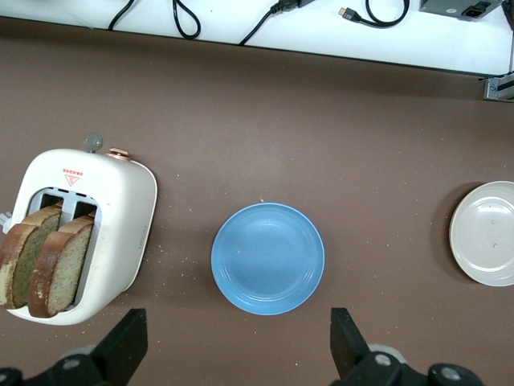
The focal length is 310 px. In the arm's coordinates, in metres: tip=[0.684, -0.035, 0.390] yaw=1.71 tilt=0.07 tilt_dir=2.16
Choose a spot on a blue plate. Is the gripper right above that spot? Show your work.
Blue plate: pixel (268, 252)
Spot straight below the gripper: (239, 220)
Offset right in the picture ≈ 0.050 m
Offset up in the picture ≈ -0.062 m
Picture right, in the arm's axes = (cos(yaw), sin(yaw)) = (cos(1.71), sin(1.71)) = (-0.139, 0.990)
Picture up, in the arm's axes = (-sin(yaw), cos(yaw)) = (-0.990, -0.139)
Move = offset right × picture right + offset up × picture up = 0.050 × (-0.139, 0.990) + (-0.062) × (-0.990, -0.139) = (0.054, 0.058) m
Goal = tip + move = (0.684, -0.035) + (0.054, 0.058) = (0.738, 0.023) m
Distance to move = √(0.054² + 0.058²) = 0.079 m
Lined up (within 0.02 m)? 0.079 ≥ 0.02, so no
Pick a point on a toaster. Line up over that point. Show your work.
Toaster: pixel (109, 184)
Spot straight below the gripper: (239, 220)
Offset right in the picture ≈ -0.161 m
Offset up in the picture ≈ 0.069 m
Picture right, in the arm's axes = (cos(yaw), sin(yaw)) = (cos(1.71), sin(1.71)) = (-0.139, 0.990)
Picture up, in the arm's axes = (-sin(yaw), cos(yaw)) = (-0.990, -0.139)
Move = offset right × picture right + offset up × picture up = -0.161 × (-0.139, 0.990) + 0.069 × (-0.990, -0.139) = (-0.046, -0.169) m
Goal = tip + move = (0.684, -0.035) + (-0.046, -0.169) = (0.638, -0.204) m
Distance to move = √((-0.046)² + (-0.169)²) = 0.175 m
Already lined up (within 0.02 m)? 0.175 ≥ 0.02, so no
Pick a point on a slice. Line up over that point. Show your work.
Slice: pixel (59, 263)
Spot straight below the gripper: (239, 220)
Offset right in the picture ≈ -0.194 m
Offset up in the picture ≈ -0.014 m
Picture right, in the arm's axes = (cos(yaw), sin(yaw)) = (cos(1.71), sin(1.71)) = (-0.139, 0.990)
Picture up, in the arm's axes = (-sin(yaw), cos(yaw)) = (-0.990, -0.139)
Move = offset right × picture right + offset up × picture up = -0.194 × (-0.139, 0.990) + (-0.014) × (-0.990, -0.139) = (0.041, -0.190) m
Goal = tip + move = (0.684, -0.035) + (0.041, -0.190) = (0.725, -0.225) m
Distance to move = √(0.041² + (-0.190)²) = 0.194 m
Already lined up (within 0.02 m)? 0.194 ≥ 0.02, so no
